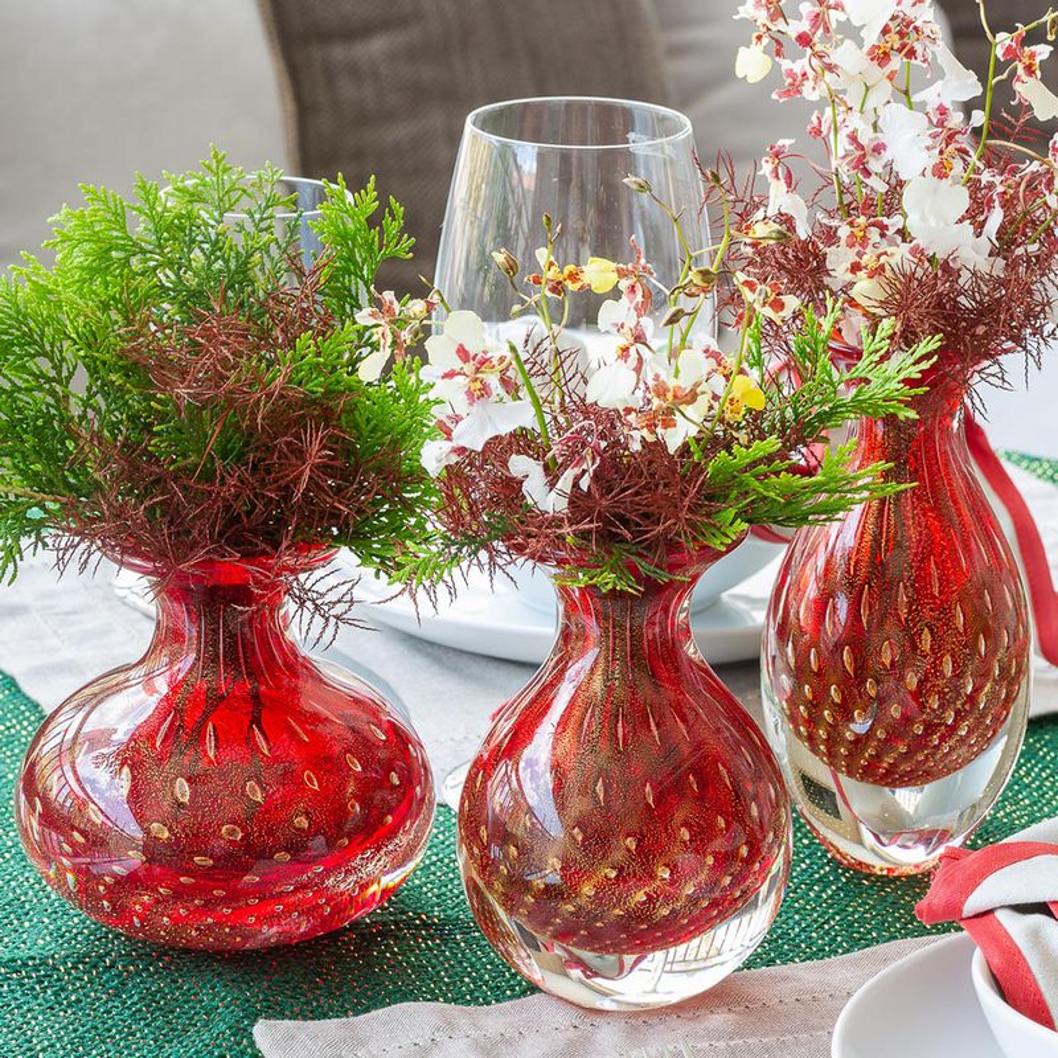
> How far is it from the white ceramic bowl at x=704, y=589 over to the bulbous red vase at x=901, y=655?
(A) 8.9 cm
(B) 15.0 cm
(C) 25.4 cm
B
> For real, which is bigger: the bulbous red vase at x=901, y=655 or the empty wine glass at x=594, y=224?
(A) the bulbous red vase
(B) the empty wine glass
B
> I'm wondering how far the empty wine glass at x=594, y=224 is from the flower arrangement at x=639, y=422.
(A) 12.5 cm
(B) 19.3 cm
B
